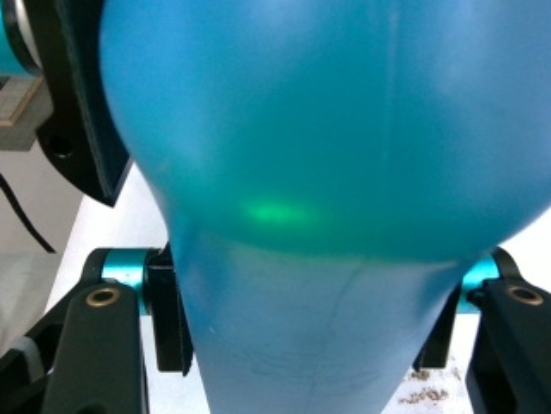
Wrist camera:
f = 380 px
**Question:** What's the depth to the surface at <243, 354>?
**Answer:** approximately 7.0 centimetres

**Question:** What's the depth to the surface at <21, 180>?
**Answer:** approximately 116.9 centimetres

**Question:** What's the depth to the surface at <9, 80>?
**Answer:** approximately 144.7 centimetres

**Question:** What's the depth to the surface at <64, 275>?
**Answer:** approximately 25.6 centimetres

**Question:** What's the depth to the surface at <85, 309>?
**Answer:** approximately 6.2 centimetres

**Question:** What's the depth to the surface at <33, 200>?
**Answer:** approximately 111.7 centimetres

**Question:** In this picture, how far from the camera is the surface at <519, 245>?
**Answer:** approximately 28.3 centimetres

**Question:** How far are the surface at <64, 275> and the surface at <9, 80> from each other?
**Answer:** approximately 161.9 centimetres

